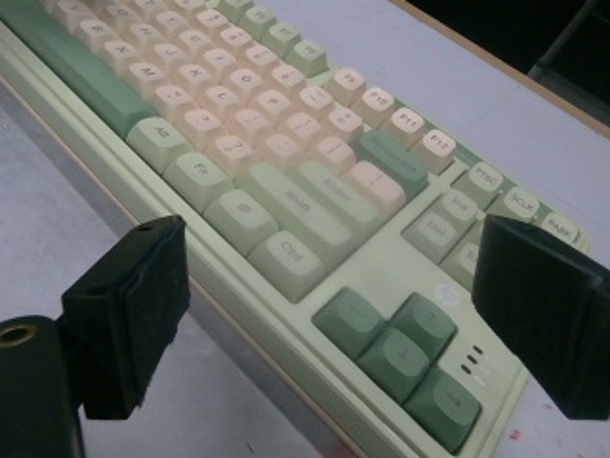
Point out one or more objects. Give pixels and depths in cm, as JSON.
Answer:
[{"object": "keyboard", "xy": [277, 180], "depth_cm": 16.0}]

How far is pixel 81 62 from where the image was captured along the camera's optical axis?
173 mm

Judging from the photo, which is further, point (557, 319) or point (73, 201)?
point (73, 201)

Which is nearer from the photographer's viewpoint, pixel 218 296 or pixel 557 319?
pixel 557 319

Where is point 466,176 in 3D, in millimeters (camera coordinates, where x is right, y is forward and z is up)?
(75, 193, 24)

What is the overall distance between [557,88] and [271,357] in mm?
1686

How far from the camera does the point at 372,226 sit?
163 millimetres

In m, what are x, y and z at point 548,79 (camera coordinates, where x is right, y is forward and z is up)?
(0.856, 1.463, 0.528)

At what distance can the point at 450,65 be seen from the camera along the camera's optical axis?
0.37 metres

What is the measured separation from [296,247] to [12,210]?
0.11 metres

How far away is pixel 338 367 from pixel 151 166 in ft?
0.33

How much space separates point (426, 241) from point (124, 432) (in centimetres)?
12.3

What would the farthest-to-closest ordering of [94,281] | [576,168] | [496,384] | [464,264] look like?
[576,168]
[464,264]
[496,384]
[94,281]

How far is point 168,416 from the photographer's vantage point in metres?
0.12

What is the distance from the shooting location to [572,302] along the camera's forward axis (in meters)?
0.07

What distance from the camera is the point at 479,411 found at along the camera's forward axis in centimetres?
13.1

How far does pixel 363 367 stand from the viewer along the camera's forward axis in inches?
5.10

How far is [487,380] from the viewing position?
0.14 metres
